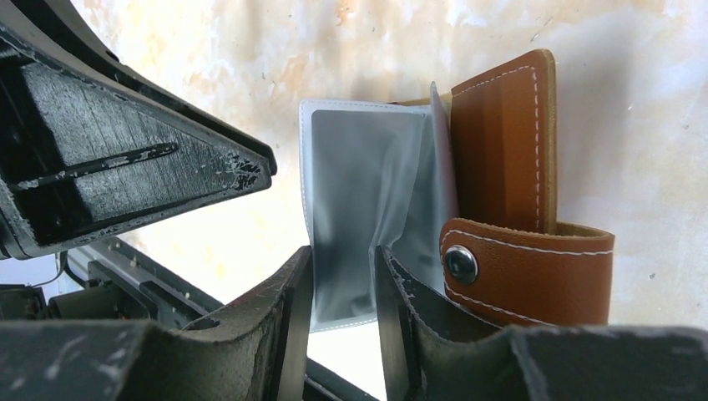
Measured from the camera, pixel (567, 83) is thirteen centimetres away.
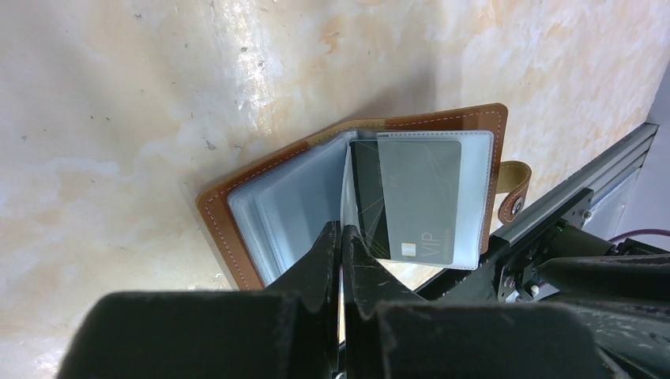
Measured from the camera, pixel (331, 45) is fifteen centimetres away.
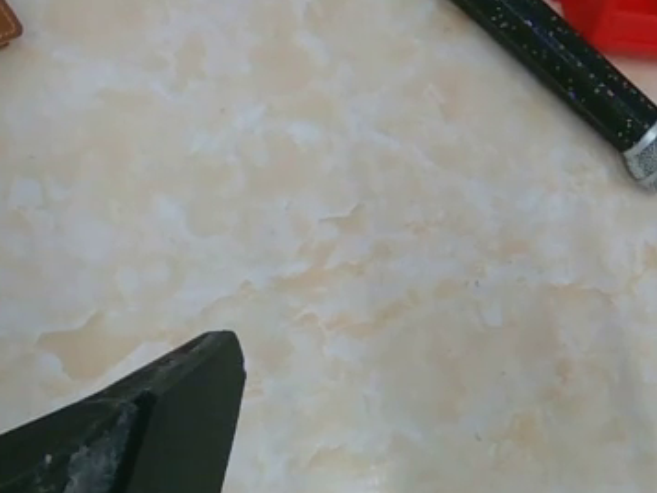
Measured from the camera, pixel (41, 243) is forty centimetres away.
